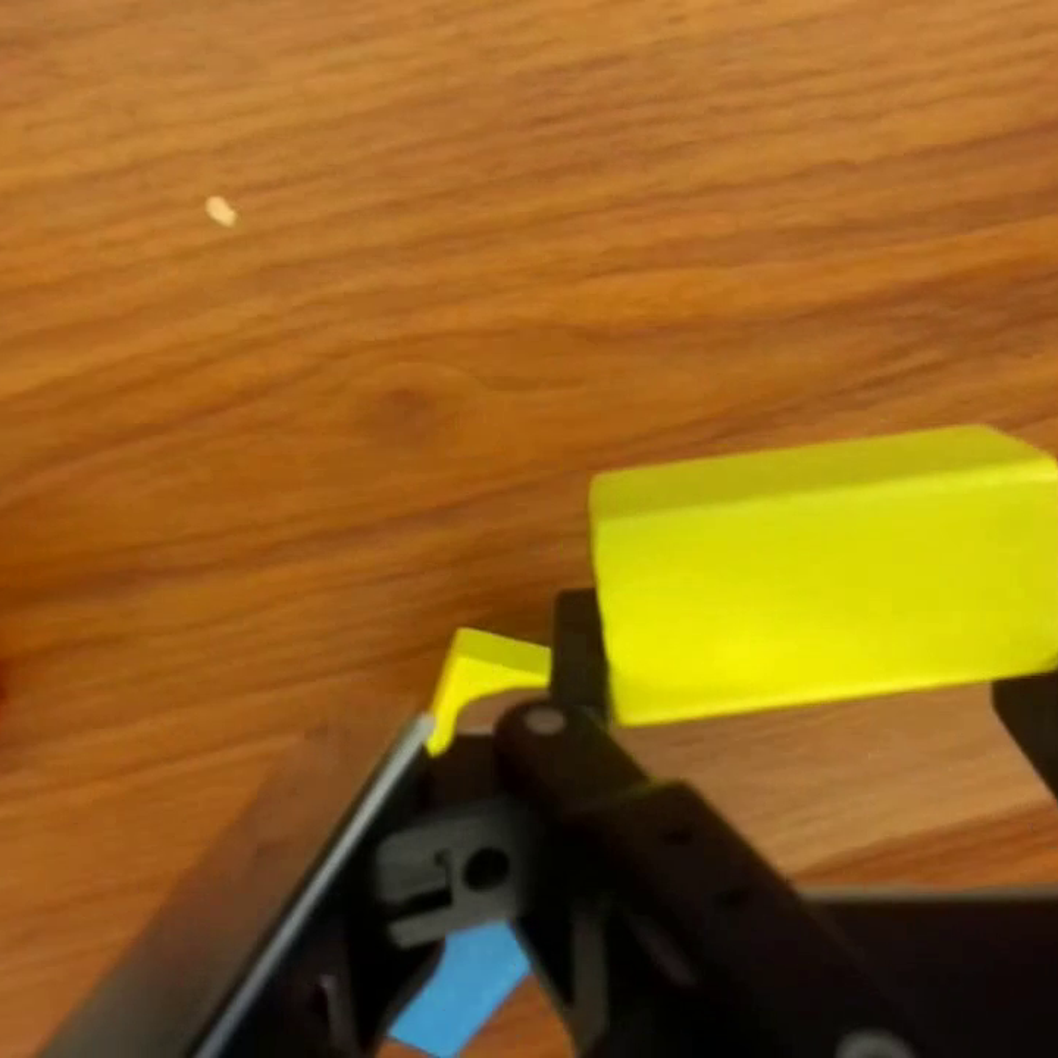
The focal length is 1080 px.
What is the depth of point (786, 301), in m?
0.22
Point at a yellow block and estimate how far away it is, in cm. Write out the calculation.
Position in the image: (832, 570)
Edges: (818, 446), (850, 696)
Span in the image = √((850 - 818)² + (696 - 446)²) = 252 px
Physical span ≈ 3.4 cm
Depth = focal length × physical span / span in the image = 1080 × 3.4 / 252 = 14.6 cm
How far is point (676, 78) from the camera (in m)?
0.20
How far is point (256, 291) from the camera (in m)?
0.21
